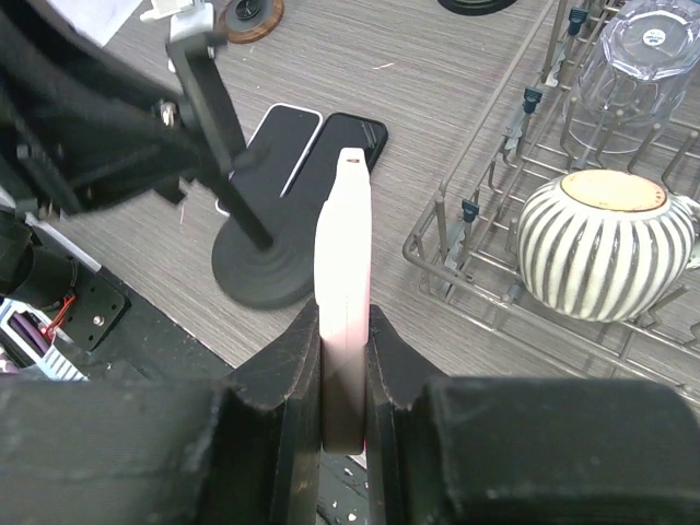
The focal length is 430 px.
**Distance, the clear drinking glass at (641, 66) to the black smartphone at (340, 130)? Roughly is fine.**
11 inches.

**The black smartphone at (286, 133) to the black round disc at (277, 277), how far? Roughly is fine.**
7 inches.

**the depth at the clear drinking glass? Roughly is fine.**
11 inches.

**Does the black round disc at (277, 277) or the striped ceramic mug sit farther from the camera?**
The black round disc.

